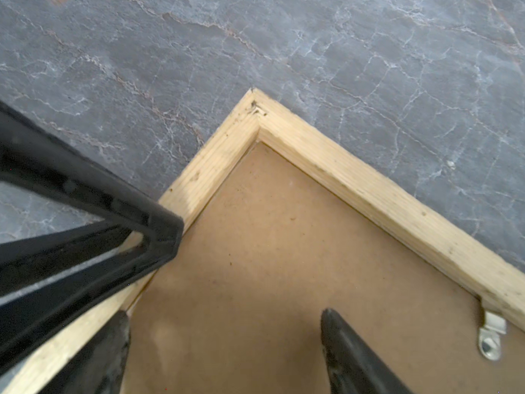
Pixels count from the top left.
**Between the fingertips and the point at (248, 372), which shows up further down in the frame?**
the point at (248, 372)

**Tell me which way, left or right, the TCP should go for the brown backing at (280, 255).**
right

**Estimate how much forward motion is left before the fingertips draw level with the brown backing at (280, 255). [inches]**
0.9

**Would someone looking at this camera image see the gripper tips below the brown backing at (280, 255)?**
yes

